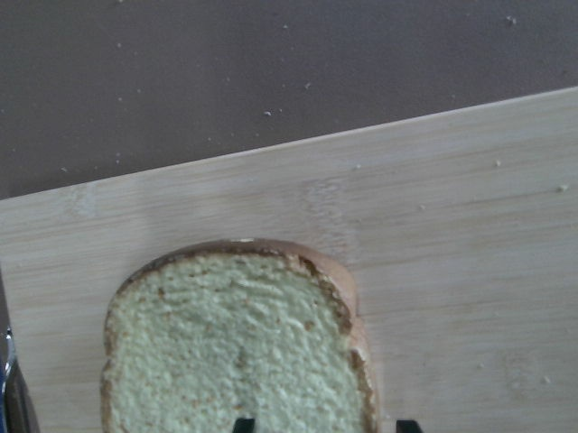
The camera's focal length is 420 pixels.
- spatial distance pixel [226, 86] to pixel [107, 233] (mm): 87
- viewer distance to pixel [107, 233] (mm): 192
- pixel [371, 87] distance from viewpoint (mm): 181
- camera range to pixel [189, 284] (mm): 163
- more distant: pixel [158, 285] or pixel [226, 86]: pixel [226, 86]
